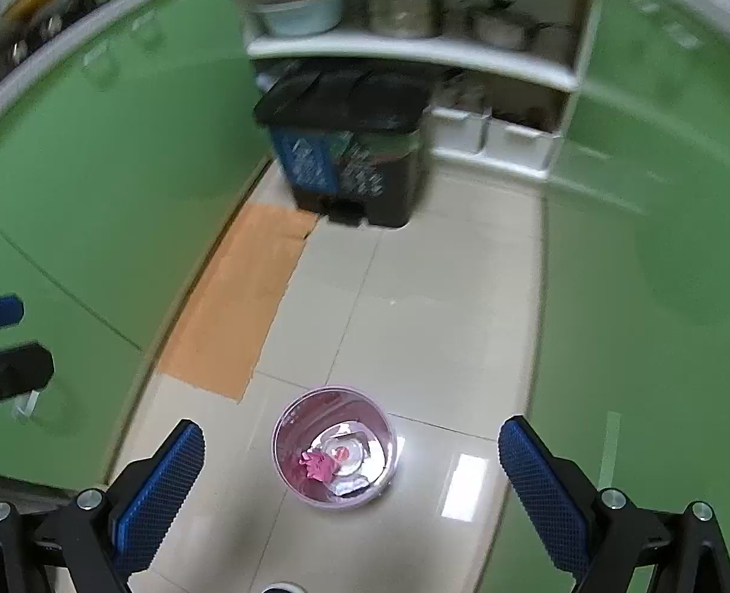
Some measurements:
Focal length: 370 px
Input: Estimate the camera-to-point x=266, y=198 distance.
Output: 114.5 cm
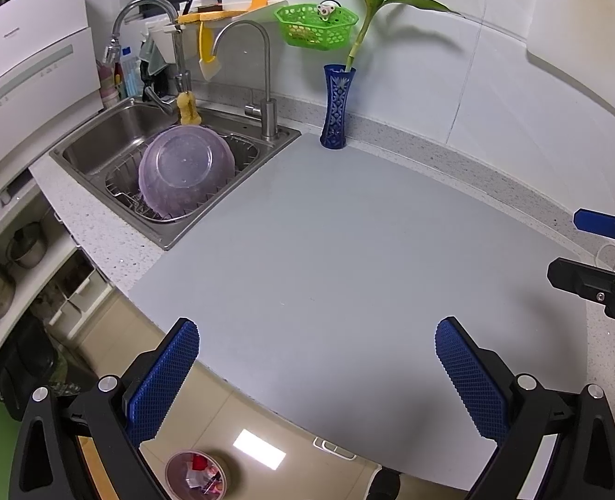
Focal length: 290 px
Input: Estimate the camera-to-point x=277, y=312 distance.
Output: 34.9 cm
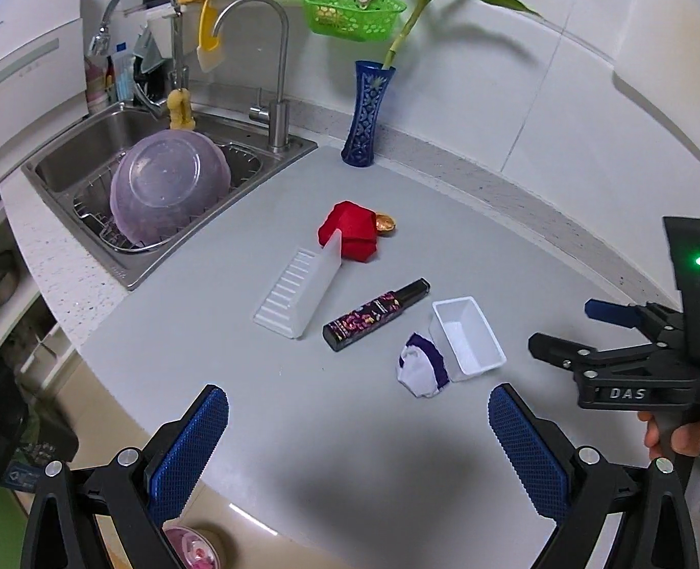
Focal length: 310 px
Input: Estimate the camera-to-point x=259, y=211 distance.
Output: 39.7 cm
